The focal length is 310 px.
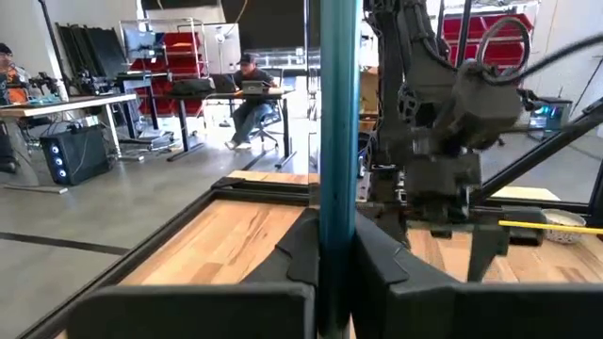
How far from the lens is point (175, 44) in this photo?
4350 mm

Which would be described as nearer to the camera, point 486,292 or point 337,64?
point 486,292

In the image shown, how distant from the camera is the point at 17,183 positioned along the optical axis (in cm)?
339.6

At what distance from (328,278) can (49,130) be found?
14.647 feet

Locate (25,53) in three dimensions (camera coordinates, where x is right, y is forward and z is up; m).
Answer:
(-3.486, 3.795, 1.490)

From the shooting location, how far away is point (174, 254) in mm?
504

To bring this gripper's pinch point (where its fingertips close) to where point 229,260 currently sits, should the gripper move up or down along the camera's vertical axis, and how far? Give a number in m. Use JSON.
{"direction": "down", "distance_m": 0.123}

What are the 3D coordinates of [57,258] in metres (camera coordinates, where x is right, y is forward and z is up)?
(-1.712, 2.093, -0.601)

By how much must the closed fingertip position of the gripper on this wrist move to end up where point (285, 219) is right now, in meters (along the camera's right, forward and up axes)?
(-0.047, 0.499, -0.076)

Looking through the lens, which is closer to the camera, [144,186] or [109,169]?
[144,186]

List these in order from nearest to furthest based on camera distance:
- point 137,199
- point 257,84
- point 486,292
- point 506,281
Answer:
point 486,292 → point 506,281 → point 137,199 → point 257,84

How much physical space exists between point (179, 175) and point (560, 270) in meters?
3.565

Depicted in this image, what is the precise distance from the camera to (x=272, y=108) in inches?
146.29

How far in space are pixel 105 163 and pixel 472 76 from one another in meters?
4.414

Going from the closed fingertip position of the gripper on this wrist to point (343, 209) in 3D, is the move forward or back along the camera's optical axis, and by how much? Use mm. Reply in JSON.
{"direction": "back", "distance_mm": 33}

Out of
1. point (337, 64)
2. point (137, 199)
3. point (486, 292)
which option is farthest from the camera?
point (137, 199)

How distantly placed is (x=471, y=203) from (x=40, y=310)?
217.7 cm

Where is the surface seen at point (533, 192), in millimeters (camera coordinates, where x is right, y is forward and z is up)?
(494, 649, -44)

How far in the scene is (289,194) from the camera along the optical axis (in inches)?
27.05

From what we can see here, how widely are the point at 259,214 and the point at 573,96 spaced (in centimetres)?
451.5

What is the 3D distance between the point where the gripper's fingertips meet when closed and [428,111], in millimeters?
252

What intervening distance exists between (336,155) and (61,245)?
9.507 ft

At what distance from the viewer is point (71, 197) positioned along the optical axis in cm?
309.3

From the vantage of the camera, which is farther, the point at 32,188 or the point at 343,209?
the point at 32,188

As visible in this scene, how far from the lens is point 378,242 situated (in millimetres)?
77

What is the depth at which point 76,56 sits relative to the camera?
3959 mm

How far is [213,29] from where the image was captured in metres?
4.128
